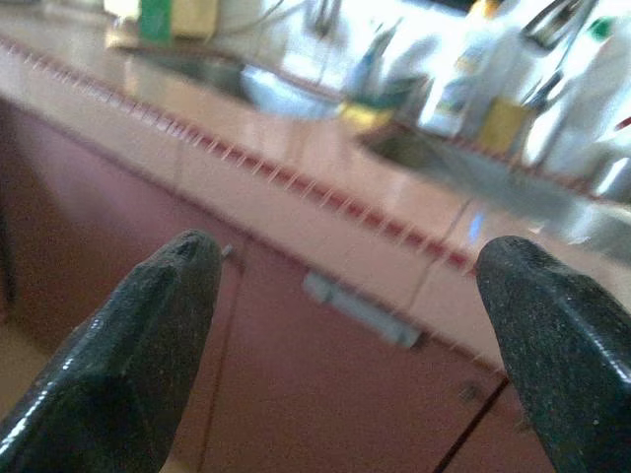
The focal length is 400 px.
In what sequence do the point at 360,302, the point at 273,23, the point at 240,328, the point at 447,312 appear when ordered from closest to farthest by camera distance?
the point at 447,312 < the point at 360,302 < the point at 240,328 < the point at 273,23

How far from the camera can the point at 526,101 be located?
715mm

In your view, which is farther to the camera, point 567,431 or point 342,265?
point 342,265

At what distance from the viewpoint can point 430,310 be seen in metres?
0.337

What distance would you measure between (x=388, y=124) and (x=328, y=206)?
381mm

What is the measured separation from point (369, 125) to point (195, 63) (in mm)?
457

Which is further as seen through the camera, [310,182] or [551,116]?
[551,116]

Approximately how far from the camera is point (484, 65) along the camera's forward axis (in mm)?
683

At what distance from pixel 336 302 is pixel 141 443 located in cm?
39.1

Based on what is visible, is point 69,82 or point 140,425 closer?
point 140,425

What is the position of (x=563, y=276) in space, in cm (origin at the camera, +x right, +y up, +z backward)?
(4.6, -0.8, -7.4)

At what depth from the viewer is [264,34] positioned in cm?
94.0

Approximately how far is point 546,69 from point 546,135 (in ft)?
0.409

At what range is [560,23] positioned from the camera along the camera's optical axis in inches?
19.65

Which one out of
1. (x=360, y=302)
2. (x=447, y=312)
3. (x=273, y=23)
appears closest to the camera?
(x=447, y=312)

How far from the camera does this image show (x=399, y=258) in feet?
1.093

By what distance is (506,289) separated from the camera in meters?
0.088

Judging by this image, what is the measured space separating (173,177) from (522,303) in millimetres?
413

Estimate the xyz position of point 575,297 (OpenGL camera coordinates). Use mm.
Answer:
(45, -11, -68)

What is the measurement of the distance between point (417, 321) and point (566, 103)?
535 millimetres

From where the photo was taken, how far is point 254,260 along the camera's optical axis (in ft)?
1.624

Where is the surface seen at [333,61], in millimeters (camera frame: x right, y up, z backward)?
(40, 377, -884)

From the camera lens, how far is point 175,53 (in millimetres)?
809
